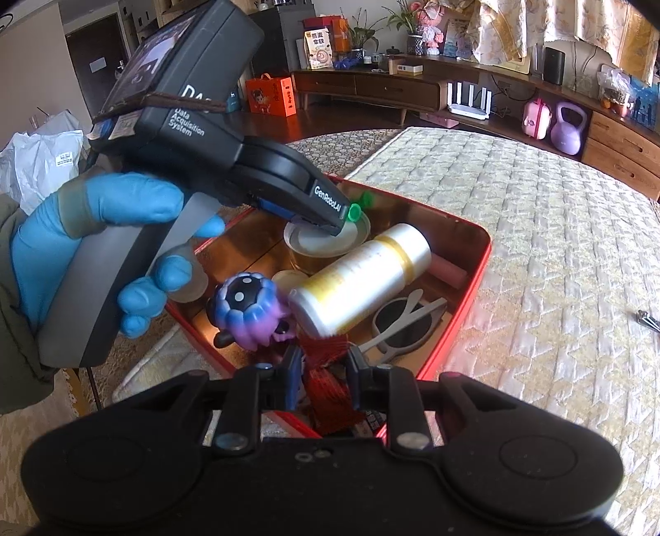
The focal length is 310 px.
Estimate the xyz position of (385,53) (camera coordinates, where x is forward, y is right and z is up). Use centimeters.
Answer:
(155.8, 40.3, 147.6)

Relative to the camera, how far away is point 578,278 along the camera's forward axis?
0.757 ft

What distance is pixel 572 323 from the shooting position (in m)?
0.201

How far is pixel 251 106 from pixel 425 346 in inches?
103.24

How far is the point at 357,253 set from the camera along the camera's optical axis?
21.4 centimetres

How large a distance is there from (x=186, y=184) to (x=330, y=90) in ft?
6.968

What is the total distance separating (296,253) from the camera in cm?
25.0

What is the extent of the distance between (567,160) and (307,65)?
2.029m

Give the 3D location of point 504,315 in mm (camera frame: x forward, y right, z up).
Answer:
(220, 148, -27)

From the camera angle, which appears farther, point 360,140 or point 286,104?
point 286,104

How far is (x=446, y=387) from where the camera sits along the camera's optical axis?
7.9 cm

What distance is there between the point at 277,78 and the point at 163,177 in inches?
90.31

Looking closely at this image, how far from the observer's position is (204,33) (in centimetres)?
8.2

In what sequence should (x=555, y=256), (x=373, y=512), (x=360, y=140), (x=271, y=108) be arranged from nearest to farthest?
(x=373, y=512) < (x=555, y=256) < (x=360, y=140) < (x=271, y=108)

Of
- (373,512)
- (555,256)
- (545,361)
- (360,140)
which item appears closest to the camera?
(373,512)

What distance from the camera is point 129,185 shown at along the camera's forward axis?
0.101m

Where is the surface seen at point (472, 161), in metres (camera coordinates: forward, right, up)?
(0.394, 0.220, 0.179)

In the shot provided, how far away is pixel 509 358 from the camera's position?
0.194 meters

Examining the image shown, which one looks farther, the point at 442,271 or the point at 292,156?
the point at 442,271

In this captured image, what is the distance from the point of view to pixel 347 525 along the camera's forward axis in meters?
0.036

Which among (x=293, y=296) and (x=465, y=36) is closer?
(x=293, y=296)

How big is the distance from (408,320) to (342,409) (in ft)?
0.281

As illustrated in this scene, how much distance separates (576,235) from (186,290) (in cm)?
39.8
